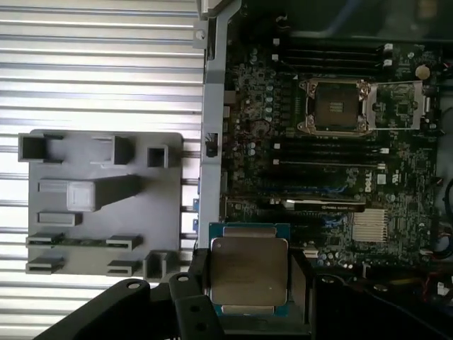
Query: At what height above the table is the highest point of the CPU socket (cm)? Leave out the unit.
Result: 2.4
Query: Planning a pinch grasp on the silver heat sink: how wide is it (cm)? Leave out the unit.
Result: 4.8
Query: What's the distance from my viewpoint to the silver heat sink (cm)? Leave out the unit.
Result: 37.8
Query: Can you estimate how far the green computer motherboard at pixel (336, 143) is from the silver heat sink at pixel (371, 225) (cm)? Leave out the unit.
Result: 12.1
